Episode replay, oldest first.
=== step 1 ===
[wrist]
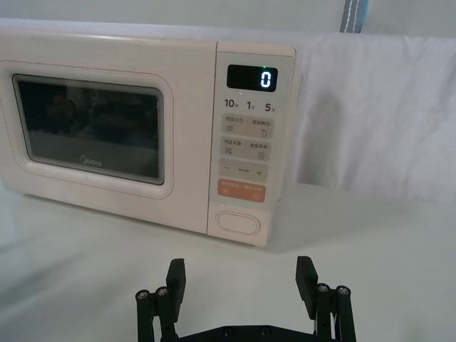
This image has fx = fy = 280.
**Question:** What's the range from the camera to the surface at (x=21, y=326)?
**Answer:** 25.2 cm

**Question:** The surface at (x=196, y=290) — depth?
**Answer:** 30.5 cm

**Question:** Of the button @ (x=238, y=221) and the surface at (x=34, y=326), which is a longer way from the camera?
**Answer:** the button @ (x=238, y=221)

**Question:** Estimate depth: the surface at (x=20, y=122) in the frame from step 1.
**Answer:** 39.2 cm

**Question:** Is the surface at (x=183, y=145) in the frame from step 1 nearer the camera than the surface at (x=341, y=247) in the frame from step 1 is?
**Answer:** yes

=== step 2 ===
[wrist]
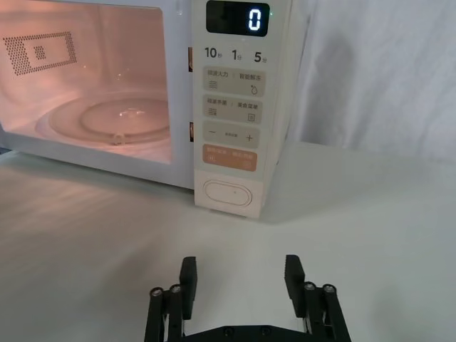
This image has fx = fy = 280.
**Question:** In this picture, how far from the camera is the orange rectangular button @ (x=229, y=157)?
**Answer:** 29.5 cm

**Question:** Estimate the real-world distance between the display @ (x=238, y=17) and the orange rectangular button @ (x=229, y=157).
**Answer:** 13.0 cm

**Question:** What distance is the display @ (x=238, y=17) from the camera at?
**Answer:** 22.5 cm

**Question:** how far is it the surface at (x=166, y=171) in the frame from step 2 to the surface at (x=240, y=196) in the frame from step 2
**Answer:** 10.7 cm

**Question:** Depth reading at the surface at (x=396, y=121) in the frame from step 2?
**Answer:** 55.3 cm

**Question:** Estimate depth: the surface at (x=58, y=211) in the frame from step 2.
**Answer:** 34.0 cm

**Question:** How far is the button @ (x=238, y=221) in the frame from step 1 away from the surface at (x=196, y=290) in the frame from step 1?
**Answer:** 9.7 cm

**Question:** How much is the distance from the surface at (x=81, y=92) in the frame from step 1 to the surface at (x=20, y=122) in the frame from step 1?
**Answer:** 11.9 cm

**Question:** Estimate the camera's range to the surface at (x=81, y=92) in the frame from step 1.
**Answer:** 35.3 cm

